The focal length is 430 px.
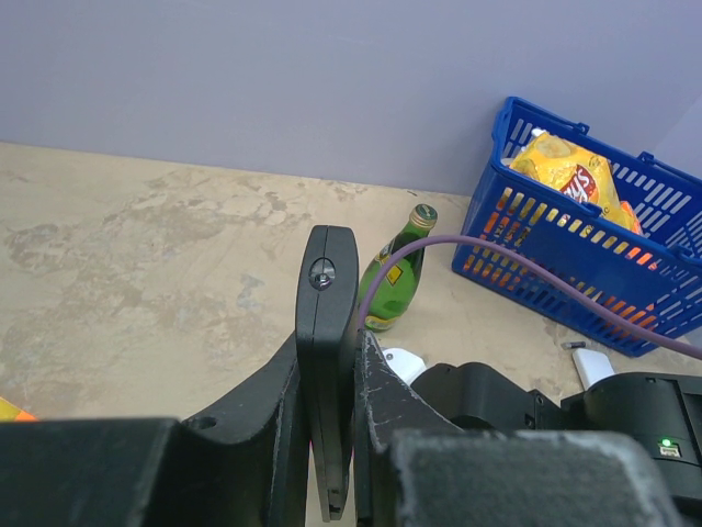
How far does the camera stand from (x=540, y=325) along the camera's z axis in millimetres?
660

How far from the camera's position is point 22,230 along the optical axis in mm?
510

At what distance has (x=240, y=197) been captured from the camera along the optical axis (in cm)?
66.7

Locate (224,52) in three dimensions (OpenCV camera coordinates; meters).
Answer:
(-0.184, -0.295, 0.582)

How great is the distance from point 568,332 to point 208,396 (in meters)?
0.538

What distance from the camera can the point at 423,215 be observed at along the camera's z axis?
442 millimetres

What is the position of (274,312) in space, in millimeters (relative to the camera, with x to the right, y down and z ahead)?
(-104, 57, 535)

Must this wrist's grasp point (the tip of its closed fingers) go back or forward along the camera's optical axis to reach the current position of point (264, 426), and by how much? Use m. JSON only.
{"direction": "back", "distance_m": 0.079}

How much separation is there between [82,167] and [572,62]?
30.77 inches

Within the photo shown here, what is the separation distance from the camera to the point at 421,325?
1.937 feet

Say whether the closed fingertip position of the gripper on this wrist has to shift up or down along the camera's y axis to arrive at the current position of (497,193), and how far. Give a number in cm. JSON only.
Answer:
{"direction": "up", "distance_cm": 12.1}

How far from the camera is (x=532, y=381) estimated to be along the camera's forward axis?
1.901 ft

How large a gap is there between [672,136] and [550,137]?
16.18 inches

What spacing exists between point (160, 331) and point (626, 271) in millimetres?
591

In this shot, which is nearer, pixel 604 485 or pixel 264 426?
pixel 604 485

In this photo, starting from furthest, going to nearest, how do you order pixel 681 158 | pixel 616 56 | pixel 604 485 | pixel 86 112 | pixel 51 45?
pixel 681 158 → pixel 616 56 → pixel 86 112 → pixel 51 45 → pixel 604 485

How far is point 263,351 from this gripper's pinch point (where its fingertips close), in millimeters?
367

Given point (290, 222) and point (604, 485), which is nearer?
point (604, 485)

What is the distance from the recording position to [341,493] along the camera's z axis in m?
0.160

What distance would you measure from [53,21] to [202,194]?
26.7 cm

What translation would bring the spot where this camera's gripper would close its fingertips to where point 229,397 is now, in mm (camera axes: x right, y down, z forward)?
(-18, 2, -61)

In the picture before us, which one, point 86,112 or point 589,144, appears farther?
point 589,144

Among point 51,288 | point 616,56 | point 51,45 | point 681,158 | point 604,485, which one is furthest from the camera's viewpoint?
point 681,158

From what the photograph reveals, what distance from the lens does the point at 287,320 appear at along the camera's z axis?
53.4 centimetres

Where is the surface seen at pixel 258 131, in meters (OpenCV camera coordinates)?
(-0.158, -0.215, 0.675)

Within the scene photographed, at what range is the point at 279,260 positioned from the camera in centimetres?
59.7

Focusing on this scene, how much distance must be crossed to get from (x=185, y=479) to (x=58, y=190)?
2.178 feet
